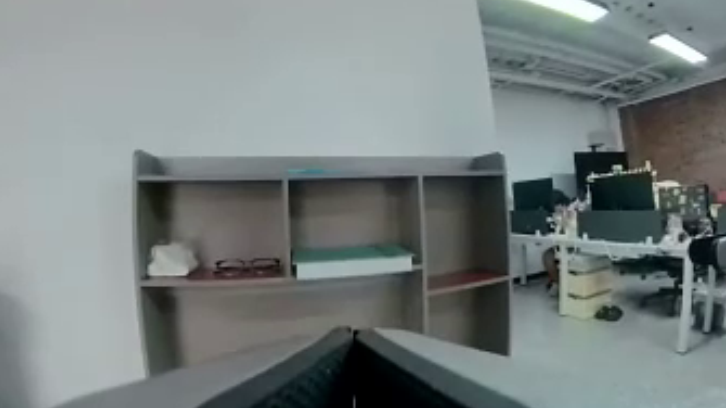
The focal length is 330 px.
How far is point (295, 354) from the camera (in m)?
0.085
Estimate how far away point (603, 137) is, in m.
4.285
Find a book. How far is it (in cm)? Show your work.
Pixel: (356, 263)
Edges: (293, 265), (412, 257)
Size in pixels = sqrt((412 - 293)**2 + (265 - 257)**2) = 119 px
True size ~ 24.1 cm
Distance from the camera = focal length * true size / size in pixels = 330 * 24.1 / 119 = 66.8 cm
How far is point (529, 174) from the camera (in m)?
3.816
